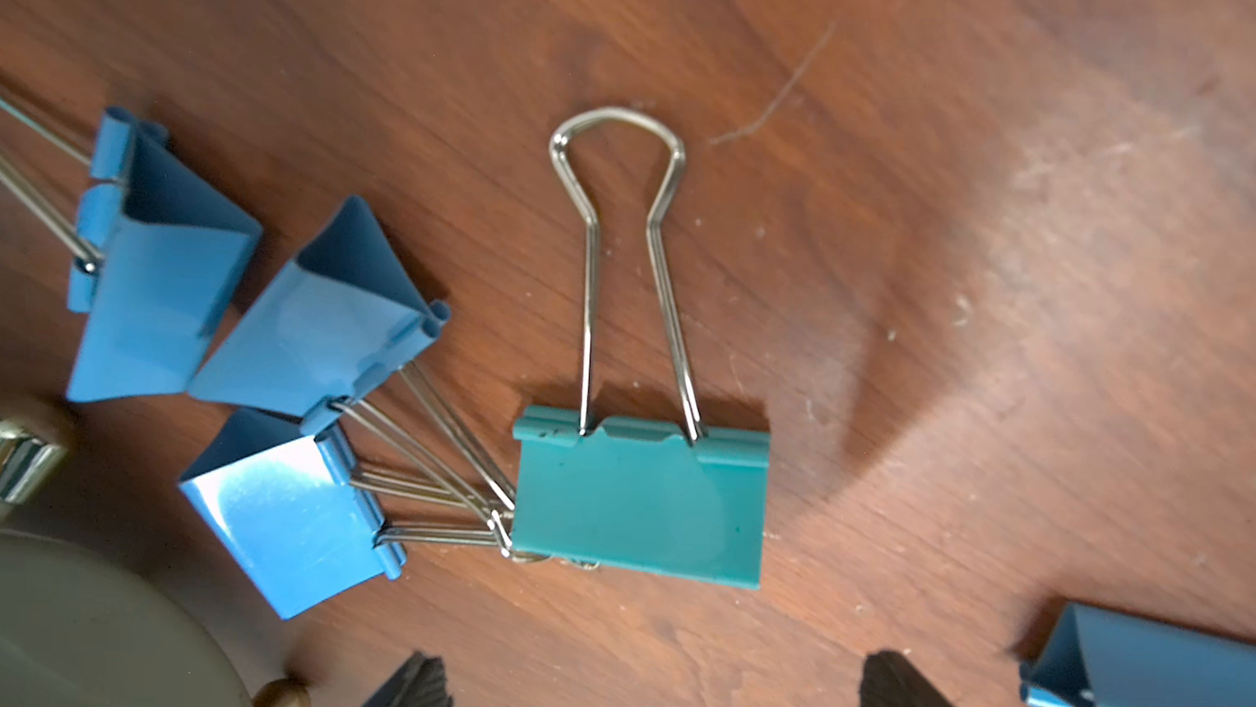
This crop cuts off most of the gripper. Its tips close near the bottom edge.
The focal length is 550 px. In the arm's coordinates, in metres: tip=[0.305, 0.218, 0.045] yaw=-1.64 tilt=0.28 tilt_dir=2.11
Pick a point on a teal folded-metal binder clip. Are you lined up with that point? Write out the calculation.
Teal folded-metal binder clip: pixel (637, 492)
Where the gripper would land: (703, 510)
Offset right in the picture ≈ -0.011 m
Offset up in the picture ≈ 0.016 m
Picture right, in the arm's axes = (cos(yaw), sin(yaw)) = (cos(-1.64), sin(-1.64)) = (-0.069, -0.998)
Picture up, in the arm's axes = (-sin(yaw), cos(yaw)) = (0.998, -0.069)
Move = offset right · picture right + offset up · picture up = -0.011 · (-0.069, -0.998) + 0.016 · (0.998, -0.069) = (0.017, 0.010) m
New position = tip + move = (0.305, 0.218) + (0.017, 0.010) = (0.322, 0.228) m
Length of the move = √(0.017² + 0.010²) = 0.01972 m
Lined up (within 0.02 m)? 0.01972 < 0.02, so yes
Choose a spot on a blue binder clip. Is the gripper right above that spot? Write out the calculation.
Blue binder clip: pixel (176, 239)
Where the gripper would land: (703, 510)
Offset right in the picture ≈ -0.091 m
Offset up in the picture ≈ 0.059 m
Picture right, in the arm's axes = (cos(yaw), sin(yaw)) = (cos(-1.64), sin(-1.64)) = (-0.069, -0.998)
Picture up, in the arm's axes = (-sin(yaw), cos(yaw)) = (0.998, -0.069)
Move = offset right · picture right + offset up · picture up = -0.091 · (-0.069, -0.998) + 0.059 · (0.998, -0.069) = (0.065, 0.087) m
New position = tip + move = (0.305, 0.218) + (0.065, 0.087) = (0.370, 0.305) m
Length of the move = √(0.065² + 0.087²) = 0.109 m
Lined up (within 0.02 m)? 0.109 ≥ 0.02, so no
